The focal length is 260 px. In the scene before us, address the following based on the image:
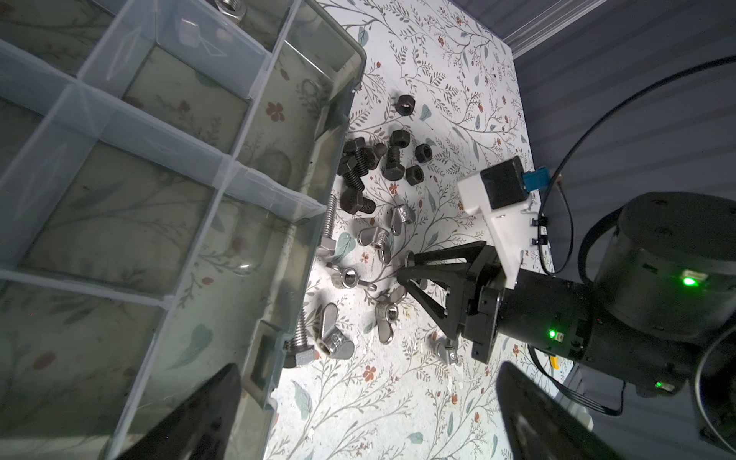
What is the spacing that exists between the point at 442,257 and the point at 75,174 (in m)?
0.28

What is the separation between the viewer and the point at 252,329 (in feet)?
0.62

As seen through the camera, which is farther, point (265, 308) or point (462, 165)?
point (462, 165)

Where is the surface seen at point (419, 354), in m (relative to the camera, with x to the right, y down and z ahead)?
(0.058, 0.131, 0.292)

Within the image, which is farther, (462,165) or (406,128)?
(462,165)

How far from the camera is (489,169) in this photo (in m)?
0.19

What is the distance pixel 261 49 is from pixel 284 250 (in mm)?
130

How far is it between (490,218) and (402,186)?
13.7cm

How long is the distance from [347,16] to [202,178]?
0.24 m

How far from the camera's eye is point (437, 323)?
0.25 meters

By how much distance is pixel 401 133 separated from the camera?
0.29 m

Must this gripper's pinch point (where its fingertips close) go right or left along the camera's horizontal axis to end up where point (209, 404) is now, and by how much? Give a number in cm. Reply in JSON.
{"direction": "left", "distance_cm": 4.6}

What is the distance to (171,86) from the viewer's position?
6.90 inches

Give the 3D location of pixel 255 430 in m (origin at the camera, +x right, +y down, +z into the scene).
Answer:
(-0.064, 0.106, 0.146)

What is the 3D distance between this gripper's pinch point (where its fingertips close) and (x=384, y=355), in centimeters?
18.1

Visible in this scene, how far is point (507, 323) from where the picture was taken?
21.6 cm

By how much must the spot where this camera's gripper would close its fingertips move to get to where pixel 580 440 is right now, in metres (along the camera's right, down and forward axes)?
(0.052, -0.004, -0.033)

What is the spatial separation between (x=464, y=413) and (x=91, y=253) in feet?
1.27

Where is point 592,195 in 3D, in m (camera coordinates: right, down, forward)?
(0.486, -0.071, 0.561)

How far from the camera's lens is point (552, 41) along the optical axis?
23.07 inches

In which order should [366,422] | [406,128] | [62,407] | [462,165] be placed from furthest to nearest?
1. [462,165]
2. [406,128]
3. [366,422]
4. [62,407]

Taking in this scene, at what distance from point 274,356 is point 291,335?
0.01 metres

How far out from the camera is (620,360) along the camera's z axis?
179 mm

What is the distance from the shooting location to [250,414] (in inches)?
6.24

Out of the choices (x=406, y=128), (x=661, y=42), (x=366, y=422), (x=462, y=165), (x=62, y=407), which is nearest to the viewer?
(x=62, y=407)

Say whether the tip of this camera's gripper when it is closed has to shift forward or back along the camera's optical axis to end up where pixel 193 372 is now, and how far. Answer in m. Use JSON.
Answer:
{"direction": "forward", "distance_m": 0.069}

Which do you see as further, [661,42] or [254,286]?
[661,42]
